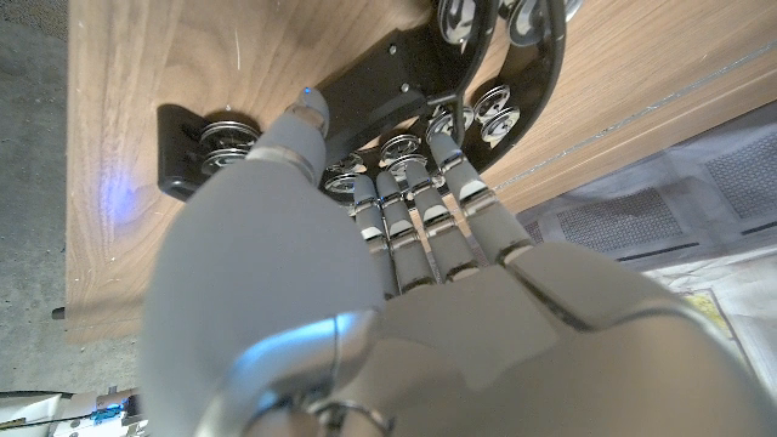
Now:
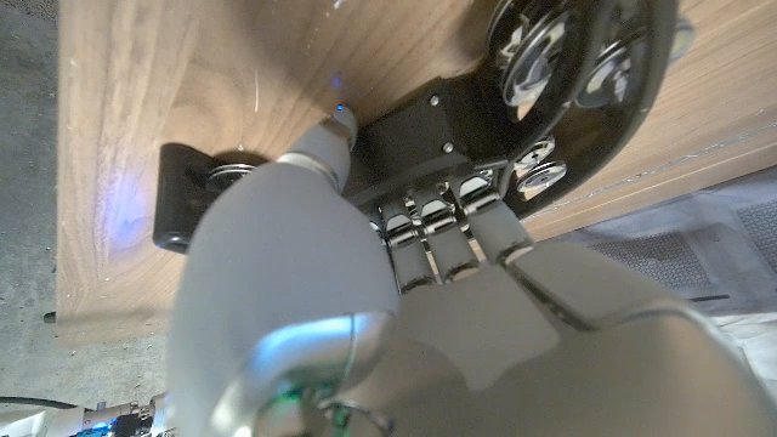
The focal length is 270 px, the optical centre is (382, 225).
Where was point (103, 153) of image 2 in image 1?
[107, 116]
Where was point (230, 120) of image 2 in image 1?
[216, 79]
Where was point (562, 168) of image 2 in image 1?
[517, 112]
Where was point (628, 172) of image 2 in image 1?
[595, 128]
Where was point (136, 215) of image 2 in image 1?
[138, 183]
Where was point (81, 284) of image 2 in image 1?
[89, 265]
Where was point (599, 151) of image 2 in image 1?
[540, 87]
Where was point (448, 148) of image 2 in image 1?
[405, 88]
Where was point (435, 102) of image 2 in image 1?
[393, 51]
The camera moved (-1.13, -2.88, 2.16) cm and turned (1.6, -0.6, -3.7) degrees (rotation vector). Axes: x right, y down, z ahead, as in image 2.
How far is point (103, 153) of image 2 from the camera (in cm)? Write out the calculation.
In image 1: (107, 116)
Lens distortion: small, but non-square pixels can throw off triangulation
Depth by eye ≈ 13.0 cm
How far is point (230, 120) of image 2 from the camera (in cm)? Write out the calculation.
In image 1: (216, 79)
Lens distortion: small, but non-square pixels can throw off triangulation
Depth by eye ≈ 12.7 cm
